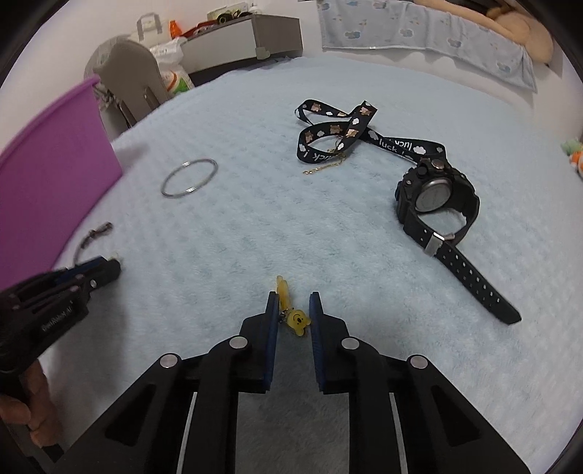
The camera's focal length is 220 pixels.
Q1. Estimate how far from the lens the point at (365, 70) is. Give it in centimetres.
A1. 55.1 centimetres

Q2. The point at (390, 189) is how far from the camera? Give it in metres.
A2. 0.177 metres

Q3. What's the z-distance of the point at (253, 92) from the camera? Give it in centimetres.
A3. 42.6 centimetres

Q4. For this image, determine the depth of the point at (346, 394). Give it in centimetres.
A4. 9.3 centimetres

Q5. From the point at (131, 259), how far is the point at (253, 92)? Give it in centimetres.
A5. 46.3 centimetres

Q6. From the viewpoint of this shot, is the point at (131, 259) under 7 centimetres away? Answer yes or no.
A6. no

